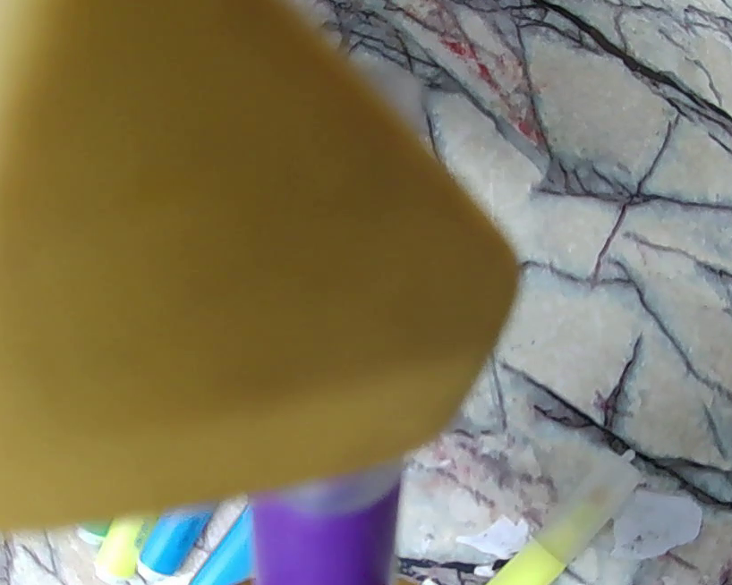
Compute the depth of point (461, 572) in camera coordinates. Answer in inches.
It's about 7 inches away.
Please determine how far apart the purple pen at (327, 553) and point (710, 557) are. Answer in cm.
Straight line: 17 centimeters.
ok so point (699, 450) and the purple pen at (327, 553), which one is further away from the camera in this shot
point (699, 450)
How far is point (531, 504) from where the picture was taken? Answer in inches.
It's about 7 inches away.
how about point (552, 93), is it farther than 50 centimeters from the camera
No.
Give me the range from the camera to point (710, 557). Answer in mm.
Its depth is about 154 millimeters.
